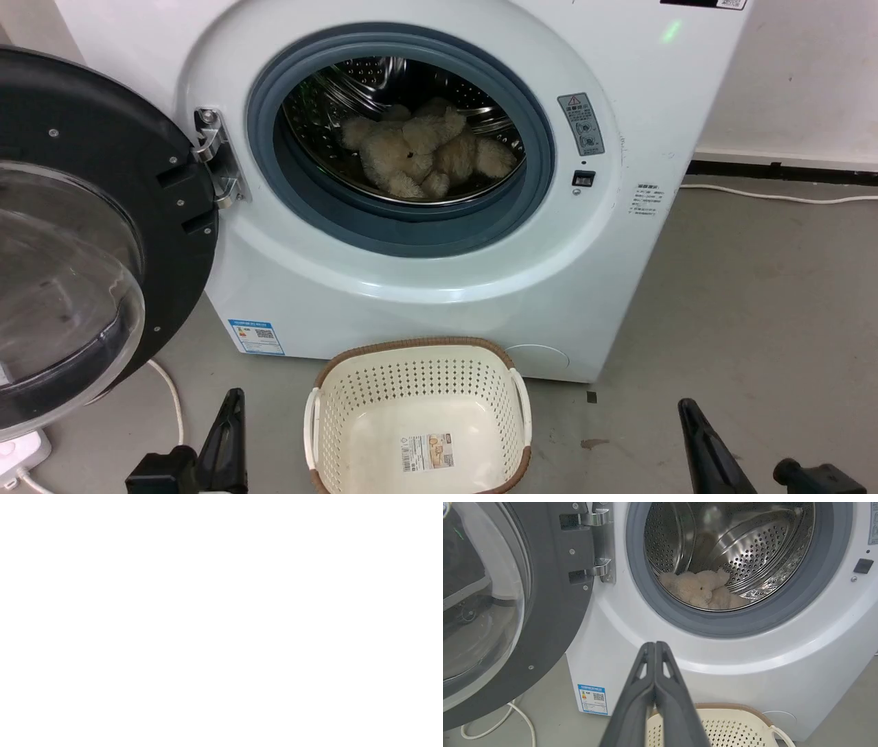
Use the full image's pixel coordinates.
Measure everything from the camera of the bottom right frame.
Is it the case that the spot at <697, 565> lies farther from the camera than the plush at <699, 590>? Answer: Yep
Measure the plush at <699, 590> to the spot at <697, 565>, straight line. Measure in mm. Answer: 221 millimeters
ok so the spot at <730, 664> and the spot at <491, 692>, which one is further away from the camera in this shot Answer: The spot at <730, 664>
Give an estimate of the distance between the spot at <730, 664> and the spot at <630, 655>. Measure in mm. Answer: 211 millimeters
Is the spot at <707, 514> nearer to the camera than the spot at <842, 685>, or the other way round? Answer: The spot at <842, 685>
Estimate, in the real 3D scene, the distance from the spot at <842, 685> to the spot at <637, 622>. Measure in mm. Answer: 438 millimeters
